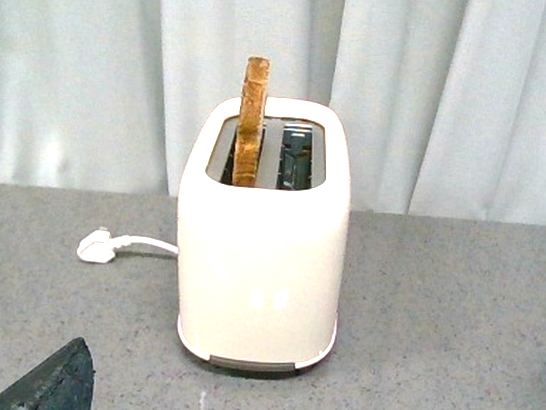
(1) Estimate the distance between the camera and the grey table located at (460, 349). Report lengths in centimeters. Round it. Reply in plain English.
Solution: I'd say 51 centimetres.
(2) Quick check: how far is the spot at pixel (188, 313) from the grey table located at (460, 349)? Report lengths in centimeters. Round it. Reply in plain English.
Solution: Around 25 centimetres, point to point.
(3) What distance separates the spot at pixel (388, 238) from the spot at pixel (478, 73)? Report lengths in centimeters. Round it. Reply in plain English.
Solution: Approximately 21 centimetres.
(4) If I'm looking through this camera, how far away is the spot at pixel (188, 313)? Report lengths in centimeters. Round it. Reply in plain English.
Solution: The camera is 45 centimetres from the spot at pixel (188, 313).
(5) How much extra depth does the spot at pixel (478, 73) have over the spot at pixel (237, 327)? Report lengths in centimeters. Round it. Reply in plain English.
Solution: 20 centimetres behind.
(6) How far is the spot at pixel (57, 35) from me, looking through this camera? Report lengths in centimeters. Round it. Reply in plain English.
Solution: The camera is 65 centimetres from the spot at pixel (57, 35).
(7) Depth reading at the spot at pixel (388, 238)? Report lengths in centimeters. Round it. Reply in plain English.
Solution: I'd estimate 67 centimetres.
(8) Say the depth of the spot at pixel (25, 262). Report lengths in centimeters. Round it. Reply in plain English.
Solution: Somewhere near 59 centimetres.
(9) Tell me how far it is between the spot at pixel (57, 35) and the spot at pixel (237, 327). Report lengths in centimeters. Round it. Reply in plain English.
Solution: Looks like 41 centimetres.
